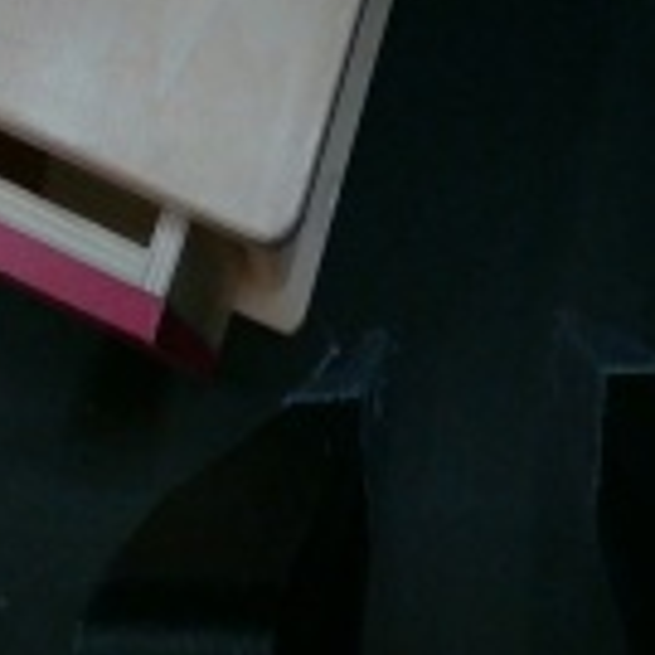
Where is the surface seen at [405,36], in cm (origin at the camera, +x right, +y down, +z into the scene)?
(2.6, -7.3, 24.9)

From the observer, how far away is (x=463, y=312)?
24.0cm

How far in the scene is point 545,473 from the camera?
0.235m

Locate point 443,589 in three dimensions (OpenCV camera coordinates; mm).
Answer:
(36, 60, 234)

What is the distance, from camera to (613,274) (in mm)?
241

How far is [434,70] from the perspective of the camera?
248 mm

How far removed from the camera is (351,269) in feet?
0.789

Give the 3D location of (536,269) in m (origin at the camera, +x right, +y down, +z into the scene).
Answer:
(0.068, -0.014, 0.241)

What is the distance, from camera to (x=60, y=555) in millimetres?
230

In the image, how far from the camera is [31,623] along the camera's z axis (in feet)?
0.748

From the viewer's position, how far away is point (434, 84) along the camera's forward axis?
248mm

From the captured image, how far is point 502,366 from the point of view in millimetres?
239
